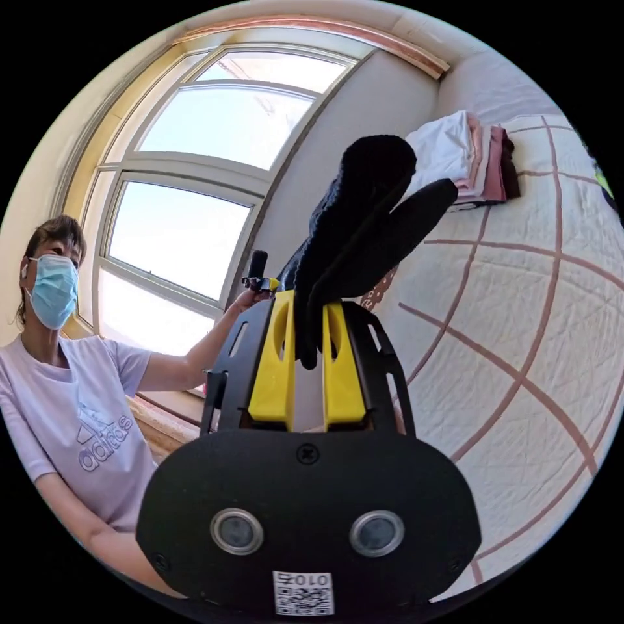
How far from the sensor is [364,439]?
4.8 cm
